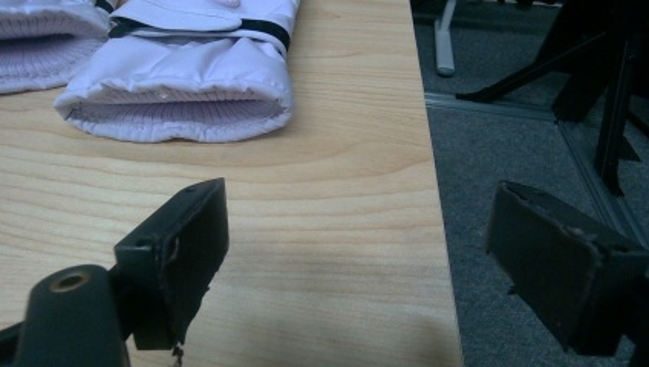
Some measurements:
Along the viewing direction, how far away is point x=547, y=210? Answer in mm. about 74 mm
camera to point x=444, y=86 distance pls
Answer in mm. about 1322 mm
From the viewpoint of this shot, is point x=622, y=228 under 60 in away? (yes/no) yes
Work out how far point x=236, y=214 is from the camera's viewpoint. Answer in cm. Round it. about 14 cm
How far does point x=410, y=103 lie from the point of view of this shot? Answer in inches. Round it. about 8 in
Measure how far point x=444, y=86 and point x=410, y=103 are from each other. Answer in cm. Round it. about 125 cm
